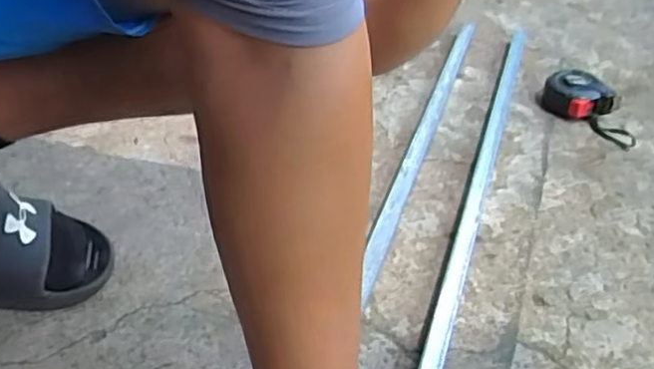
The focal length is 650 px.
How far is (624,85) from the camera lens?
38.83 inches

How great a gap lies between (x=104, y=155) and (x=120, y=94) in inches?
12.55

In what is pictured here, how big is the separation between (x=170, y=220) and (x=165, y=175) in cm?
7.4

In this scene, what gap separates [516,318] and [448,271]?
7.9cm

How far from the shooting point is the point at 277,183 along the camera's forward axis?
0.312m

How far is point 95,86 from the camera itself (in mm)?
453

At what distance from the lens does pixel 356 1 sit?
0.986ft

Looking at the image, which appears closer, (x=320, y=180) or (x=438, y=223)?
(x=320, y=180)

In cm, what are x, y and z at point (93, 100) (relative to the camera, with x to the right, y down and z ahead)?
(-16.6, -5.9, 46.2)

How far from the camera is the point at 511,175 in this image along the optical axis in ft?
2.617

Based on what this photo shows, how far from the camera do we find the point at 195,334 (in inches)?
22.65

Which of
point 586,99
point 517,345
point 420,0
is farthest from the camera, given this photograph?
point 586,99

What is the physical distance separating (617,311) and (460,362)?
0.594 ft

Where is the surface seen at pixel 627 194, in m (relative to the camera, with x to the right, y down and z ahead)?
(0.363, 0.014, 0.795)

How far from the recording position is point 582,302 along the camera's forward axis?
65.2 cm

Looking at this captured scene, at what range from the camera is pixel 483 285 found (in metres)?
0.662

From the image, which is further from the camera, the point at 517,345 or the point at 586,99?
the point at 586,99

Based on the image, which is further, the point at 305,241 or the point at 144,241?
the point at 144,241

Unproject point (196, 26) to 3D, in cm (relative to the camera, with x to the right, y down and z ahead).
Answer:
(-5.9, -7.2, 30.1)

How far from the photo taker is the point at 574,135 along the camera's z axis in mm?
879

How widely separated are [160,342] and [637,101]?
756 millimetres

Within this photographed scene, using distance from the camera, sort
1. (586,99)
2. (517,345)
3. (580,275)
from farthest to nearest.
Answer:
(586,99), (580,275), (517,345)

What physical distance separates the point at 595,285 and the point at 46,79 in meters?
0.549
